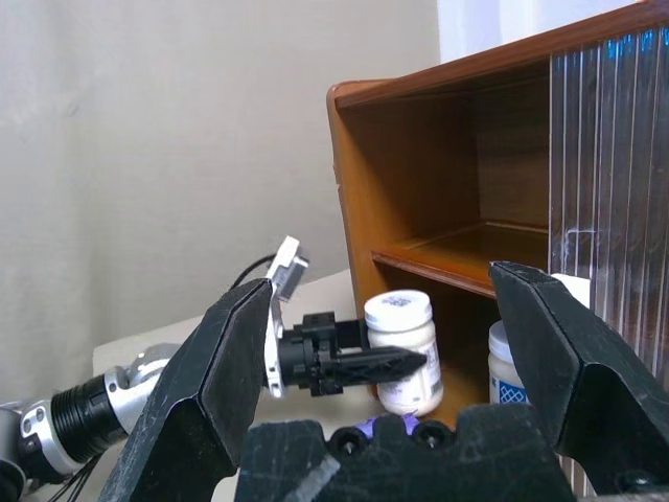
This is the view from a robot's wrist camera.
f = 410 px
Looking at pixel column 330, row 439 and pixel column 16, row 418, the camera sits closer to pixel column 330, row 439.
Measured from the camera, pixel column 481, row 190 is 0.477 m away.
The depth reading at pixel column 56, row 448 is 0.283 m.
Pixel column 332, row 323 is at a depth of 0.337 m.
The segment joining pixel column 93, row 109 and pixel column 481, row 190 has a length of 0.630 m.
